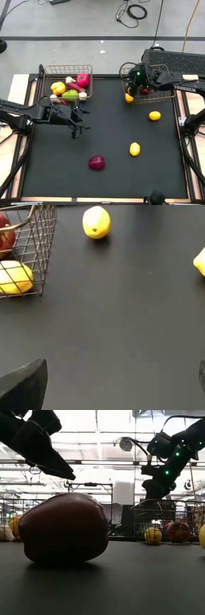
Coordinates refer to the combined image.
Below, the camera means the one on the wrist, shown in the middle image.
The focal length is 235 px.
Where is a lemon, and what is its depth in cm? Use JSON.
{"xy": [11, 276], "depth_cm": 34.8}
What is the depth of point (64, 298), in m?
0.36
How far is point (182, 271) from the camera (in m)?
0.36
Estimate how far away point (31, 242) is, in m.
0.47
